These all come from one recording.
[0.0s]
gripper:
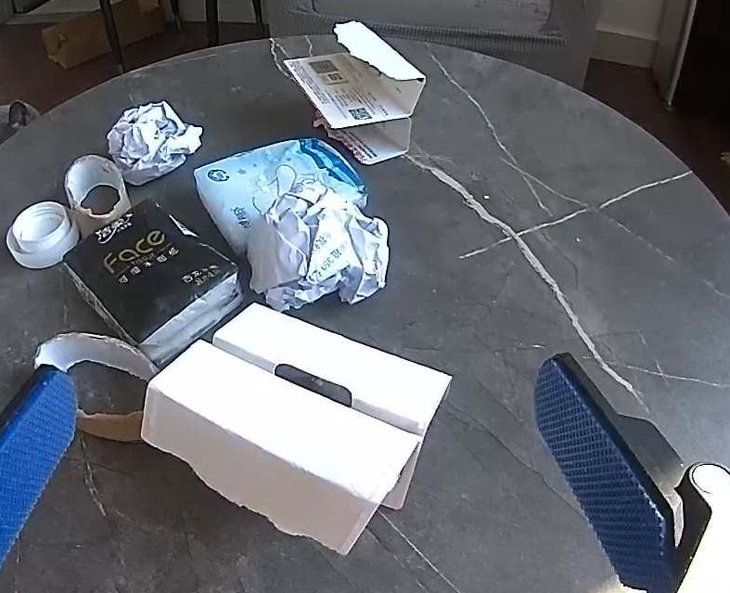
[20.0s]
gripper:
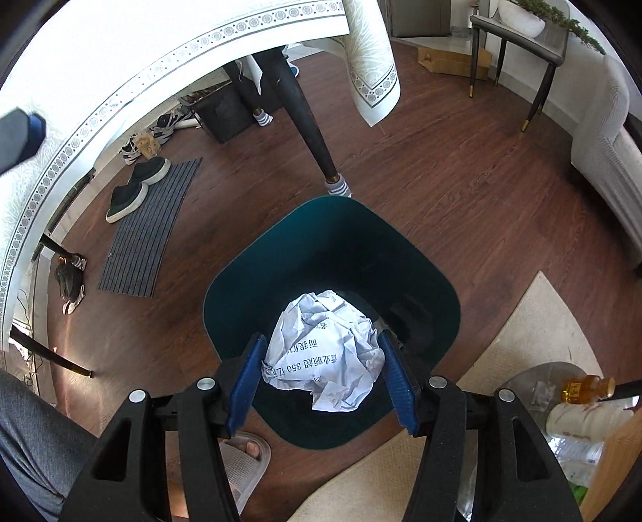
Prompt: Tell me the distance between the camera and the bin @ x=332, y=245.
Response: 36.0 centimeters

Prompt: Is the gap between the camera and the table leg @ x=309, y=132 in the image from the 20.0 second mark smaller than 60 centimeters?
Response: yes

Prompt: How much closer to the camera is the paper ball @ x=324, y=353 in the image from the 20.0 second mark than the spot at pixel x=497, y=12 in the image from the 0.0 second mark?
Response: 87.6 centimeters

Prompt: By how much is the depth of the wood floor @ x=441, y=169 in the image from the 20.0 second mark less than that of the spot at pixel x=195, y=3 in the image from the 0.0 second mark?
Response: 105.7 centimeters

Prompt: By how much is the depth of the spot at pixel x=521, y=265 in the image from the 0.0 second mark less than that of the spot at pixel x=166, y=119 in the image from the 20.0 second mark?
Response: 66.0 centimeters

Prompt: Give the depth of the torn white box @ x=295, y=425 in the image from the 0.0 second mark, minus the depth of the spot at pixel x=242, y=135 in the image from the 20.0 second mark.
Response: -67.3 centimeters

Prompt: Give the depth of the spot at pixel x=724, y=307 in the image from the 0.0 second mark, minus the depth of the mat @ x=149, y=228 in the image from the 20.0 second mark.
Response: -47.6 centimeters

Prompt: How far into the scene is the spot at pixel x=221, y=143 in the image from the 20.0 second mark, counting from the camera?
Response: 82.6 centimeters

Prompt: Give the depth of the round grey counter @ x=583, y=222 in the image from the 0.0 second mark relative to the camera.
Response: 28.8 centimeters

